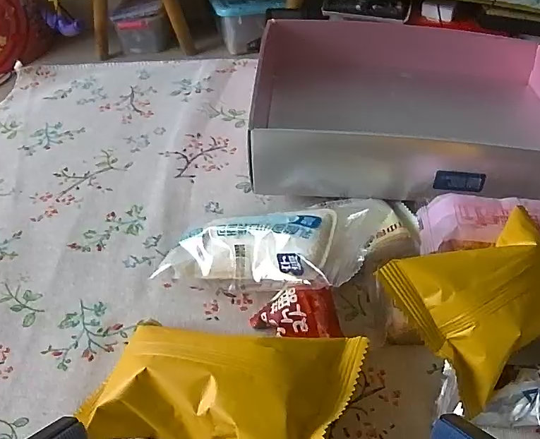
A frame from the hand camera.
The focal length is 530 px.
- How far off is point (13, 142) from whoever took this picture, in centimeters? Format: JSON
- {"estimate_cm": 40.6}
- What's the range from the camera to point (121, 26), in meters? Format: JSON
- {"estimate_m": 1.167}
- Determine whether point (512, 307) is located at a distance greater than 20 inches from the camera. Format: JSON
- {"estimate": false}
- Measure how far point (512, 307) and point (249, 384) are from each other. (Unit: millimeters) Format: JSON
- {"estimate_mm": 110}
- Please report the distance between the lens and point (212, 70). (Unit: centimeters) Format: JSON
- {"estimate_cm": 46.2}
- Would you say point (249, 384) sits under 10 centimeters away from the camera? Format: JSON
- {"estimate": false}
